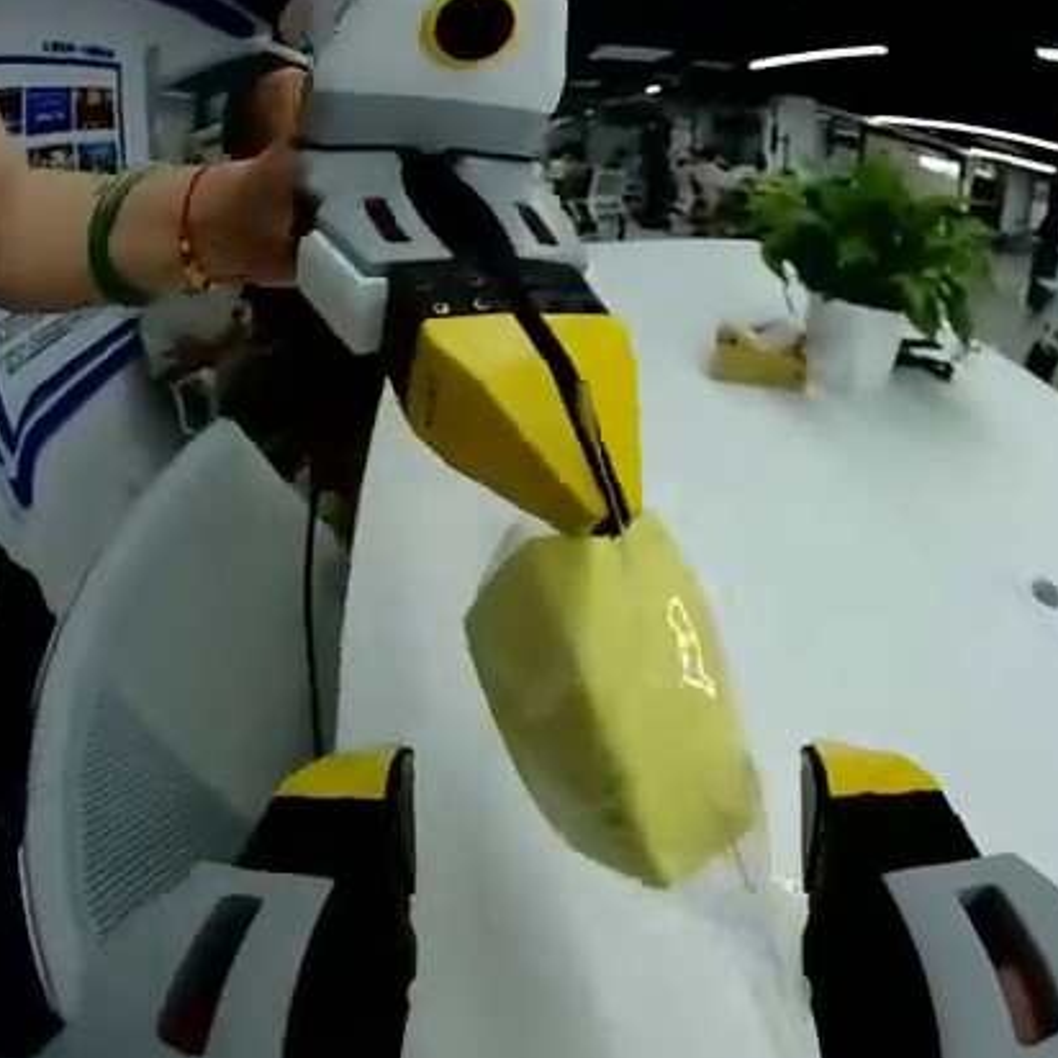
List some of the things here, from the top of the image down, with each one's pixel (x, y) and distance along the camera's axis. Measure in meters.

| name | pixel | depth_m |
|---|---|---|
| white pillar | [794, 132] | 4.083 |
| white pillar | [1018, 188] | 3.054 |
| white mesh chair | [604, 201] | 4.845 |
| green potted plant | [874, 258] | 0.560 |
| small yellow box | [771, 355] | 0.675 |

